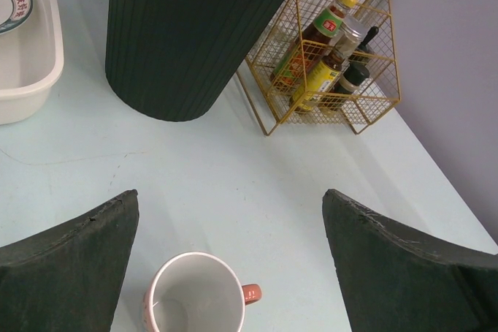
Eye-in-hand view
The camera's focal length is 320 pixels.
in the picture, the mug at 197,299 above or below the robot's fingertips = below
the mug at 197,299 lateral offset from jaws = left: 1.3in
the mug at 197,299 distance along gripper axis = 0.4in
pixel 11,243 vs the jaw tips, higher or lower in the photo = lower
